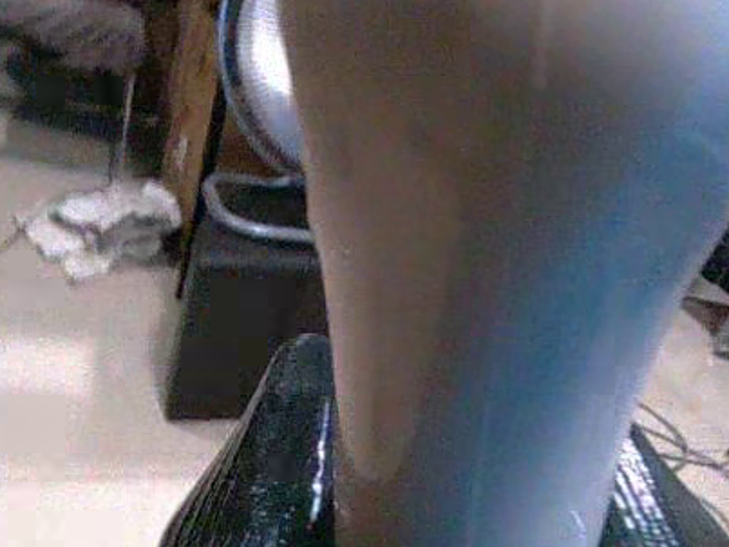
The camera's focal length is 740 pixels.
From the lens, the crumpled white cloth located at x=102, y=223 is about 139.1 cm away.
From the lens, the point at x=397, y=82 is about 6.0 cm away.
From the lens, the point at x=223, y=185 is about 116.0 cm away.
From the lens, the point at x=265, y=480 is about 6.1 cm away.
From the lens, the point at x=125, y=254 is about 143.9 cm away.
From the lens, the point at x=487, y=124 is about 5.9 cm away.
